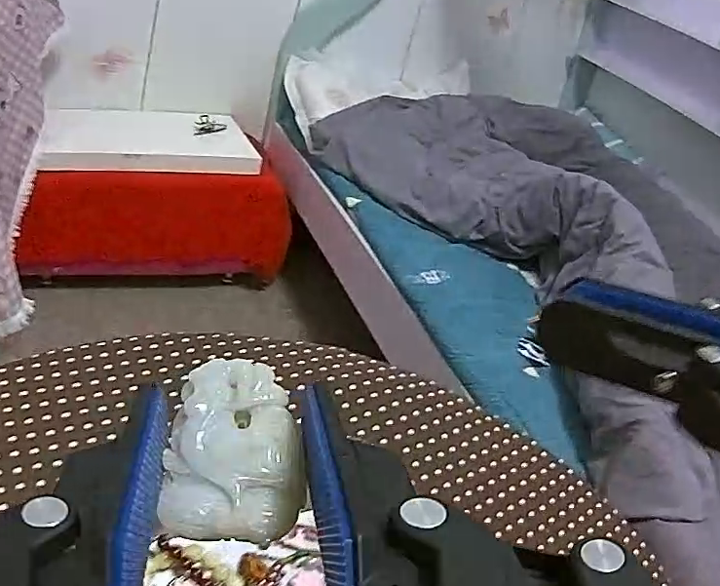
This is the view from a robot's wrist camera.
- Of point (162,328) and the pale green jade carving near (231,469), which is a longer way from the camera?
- point (162,328)
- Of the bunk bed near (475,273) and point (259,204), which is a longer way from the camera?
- point (259,204)
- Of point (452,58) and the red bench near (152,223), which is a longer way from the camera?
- point (452,58)
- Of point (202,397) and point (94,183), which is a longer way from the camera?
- point (94,183)
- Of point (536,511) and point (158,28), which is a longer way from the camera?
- point (158,28)
